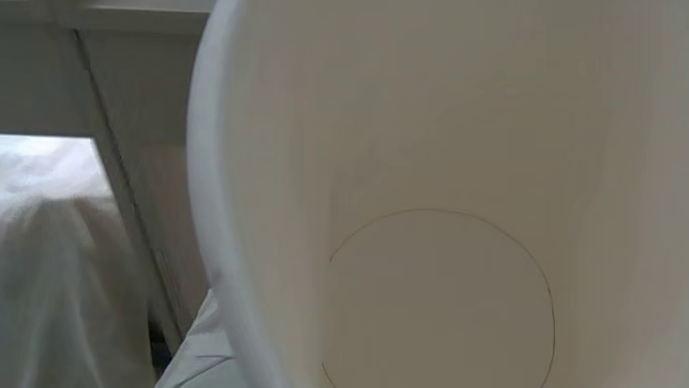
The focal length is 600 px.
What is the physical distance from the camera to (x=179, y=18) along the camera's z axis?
369mm

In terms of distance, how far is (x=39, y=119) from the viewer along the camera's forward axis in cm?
44.4

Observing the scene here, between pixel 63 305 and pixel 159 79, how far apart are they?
0.395m

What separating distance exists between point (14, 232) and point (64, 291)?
0.084 meters

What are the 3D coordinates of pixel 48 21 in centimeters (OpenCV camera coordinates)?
(-17.9, -10.4, 38.5)

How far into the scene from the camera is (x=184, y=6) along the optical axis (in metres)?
0.369

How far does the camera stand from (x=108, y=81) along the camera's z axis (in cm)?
41.8

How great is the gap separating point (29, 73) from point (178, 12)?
12.7cm

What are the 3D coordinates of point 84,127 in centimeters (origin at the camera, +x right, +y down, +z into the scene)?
(-18.5, -4.7, 44.7)

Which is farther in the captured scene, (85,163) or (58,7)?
(85,163)

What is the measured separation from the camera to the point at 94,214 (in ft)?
2.217

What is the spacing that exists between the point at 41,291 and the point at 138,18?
0.442m

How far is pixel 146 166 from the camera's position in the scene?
1.585ft

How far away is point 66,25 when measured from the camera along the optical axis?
38.5cm

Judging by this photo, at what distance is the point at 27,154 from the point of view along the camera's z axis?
0.745m

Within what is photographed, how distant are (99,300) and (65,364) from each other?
9.1 centimetres

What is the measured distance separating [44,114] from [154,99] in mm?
85

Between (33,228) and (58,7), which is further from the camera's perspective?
(33,228)

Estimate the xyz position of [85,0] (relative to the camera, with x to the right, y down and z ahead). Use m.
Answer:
(-0.155, -0.116, 0.380)

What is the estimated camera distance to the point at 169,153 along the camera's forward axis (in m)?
0.504
